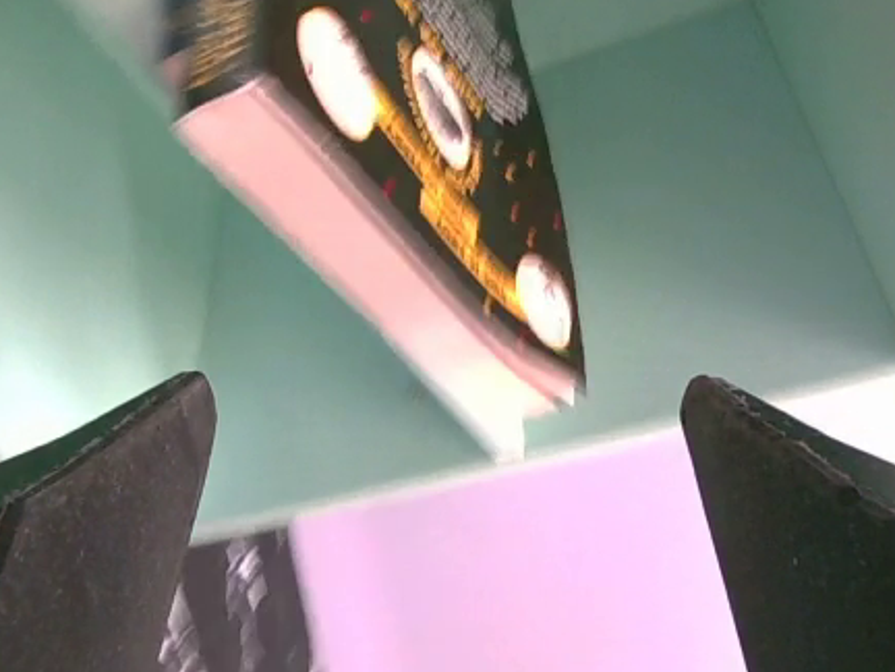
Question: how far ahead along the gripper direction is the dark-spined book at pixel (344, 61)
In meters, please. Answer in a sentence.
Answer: Depth-wise, along the approach, the dark-spined book at pixel (344, 61) lies in front of the fingers by 0.057m.

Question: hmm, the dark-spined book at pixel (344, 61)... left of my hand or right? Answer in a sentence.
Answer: Relative to the end effector, the dark-spined book at pixel (344, 61) falls on the left.

